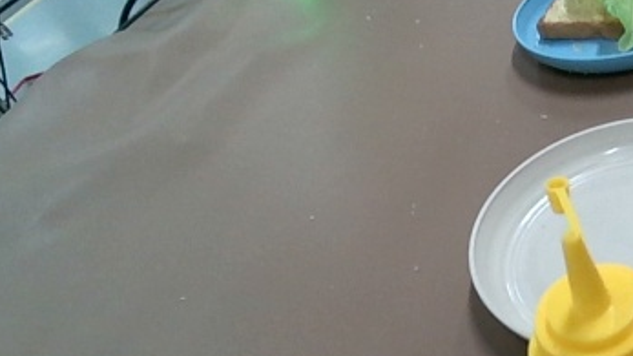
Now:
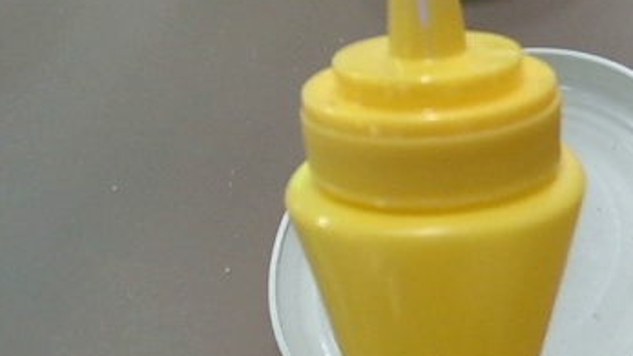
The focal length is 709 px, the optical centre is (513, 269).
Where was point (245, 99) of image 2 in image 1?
[420, 159]
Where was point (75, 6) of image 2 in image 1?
[267, 100]
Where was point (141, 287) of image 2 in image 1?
[342, 282]
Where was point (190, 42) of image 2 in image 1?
[369, 123]
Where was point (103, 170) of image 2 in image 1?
[301, 206]
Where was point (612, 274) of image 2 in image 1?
out of view
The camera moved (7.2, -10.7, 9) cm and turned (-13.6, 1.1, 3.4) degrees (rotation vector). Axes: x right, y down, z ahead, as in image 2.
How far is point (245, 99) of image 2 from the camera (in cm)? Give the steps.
Match in image 1: (420, 159)
Lens distortion: small
With the camera's turn undone = (420, 159) rotated by (13.6, -1.1, -3.4) degrees = (387, -17)
Disparity in x = 387 − 245 = 142 px
Pixels from centre = 387 − 513 = -126 px
Depth = (focal length × move right − pixels from centre × move ahead) / disparity = (709 × 7.2 − (-126) × 9) / 142 = (5104.8 − (-1134)) / 142 = 6238.8 / 142 = 43.9 cm
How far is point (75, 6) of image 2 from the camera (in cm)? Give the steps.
Match in image 1: (267, 100)
Lens distortion: small
With the camera's turn undone = (267, 100) rotated by (13.6, -1.1, -3.4) degrees = (213, -77)
Disparity in x = 213 − 75 = 138 px
Pixels from centre = 213 − 513 = -300 px
Depth = (focal length × move right − pixels from centre × move ahead) / disparity = (709 × 7.2 − (-300) × 9) / 138 = (5104.8 − (-2700)) / 138 = 7804.8 / 138 = 56.6 cm
